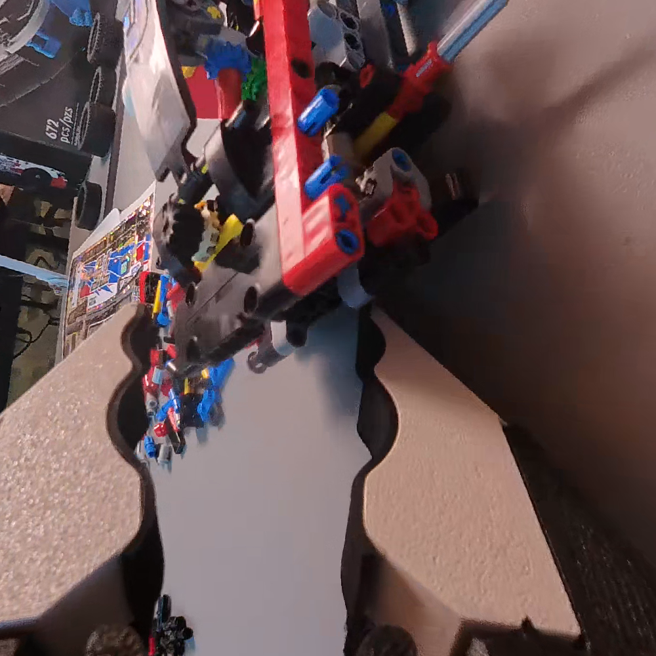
Prompt: What distance separates pixel column 165, row 355 from the camera (mm)? Digits only.
Response: 271

Prompt: What's the camera's distance to pixel column 430, row 402 (mm)? Digits only.
Response: 101

Prompt: Is pixel column 131, row 537 more than 41 mm from where the picture was taken?
Response: yes

Prompt: Given pixel column 330, row 224 and pixel column 241, row 418, return the one closer to the camera.
Response: pixel column 330, row 224

Prompt: Say which is nearer to the lens: pixel column 20, row 213 or pixel column 194, row 444.
Response: pixel column 194, row 444

